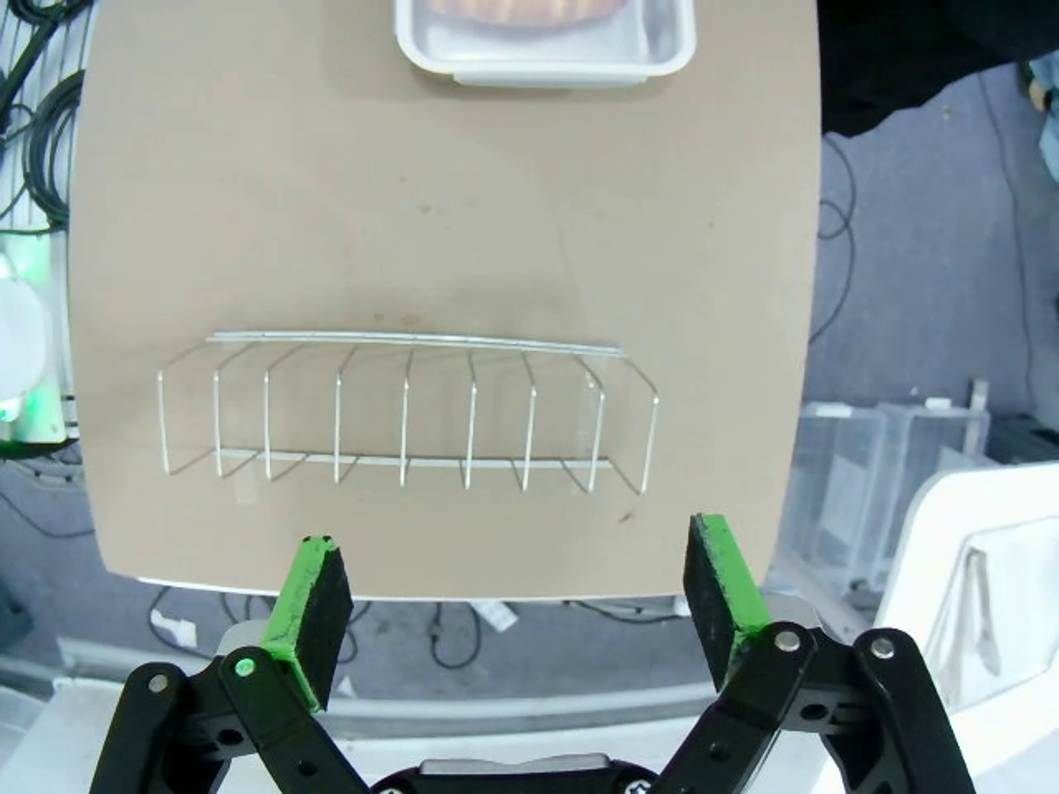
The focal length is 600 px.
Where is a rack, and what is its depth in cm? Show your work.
Pixel: (273, 348)
Edge pixels: (405, 483), (410, 335)
Span in the image = sqrt((410 - 405)^2 + (483 - 335)^2) = 148 px
Real span ≈ 11.0 cm
Distance from the camera = focal length * real span / span in the image = 600 * 11.0 / 148 = 44.6 cm
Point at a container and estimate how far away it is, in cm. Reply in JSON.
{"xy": [637, 40], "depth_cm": 38.3}
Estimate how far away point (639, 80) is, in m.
0.356
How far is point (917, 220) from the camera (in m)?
1.375
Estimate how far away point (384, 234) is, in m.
0.398
